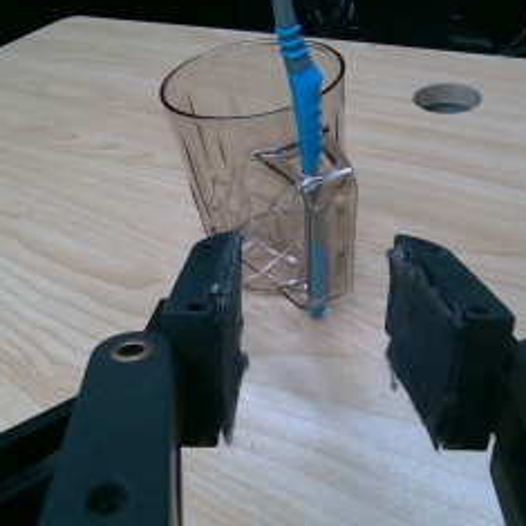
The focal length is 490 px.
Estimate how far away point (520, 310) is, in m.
0.220
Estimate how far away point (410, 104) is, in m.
0.369
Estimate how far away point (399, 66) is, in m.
0.420
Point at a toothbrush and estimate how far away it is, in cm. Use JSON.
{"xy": [305, 77], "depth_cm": 15.7}
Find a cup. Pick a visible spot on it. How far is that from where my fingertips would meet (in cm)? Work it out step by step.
Where the fingertips would meet: at (315, 285), depth ≈ 11.2 cm
Cup: at (227, 90), depth ≈ 23.8 cm
Ahead = object depth - fingertip depth = 23.8 - 11.2 = 12.6 cm
Right of the fingertips ≈ -3.3 cm
Down from the fingertips ≈ -8.8 cm
Straight-line distance = sqrt(ahead^2 + right^2 + down^2) = sqrt(12.6^2 + (-3.3)^2 + (-8.8)^2) = 15.7 cm
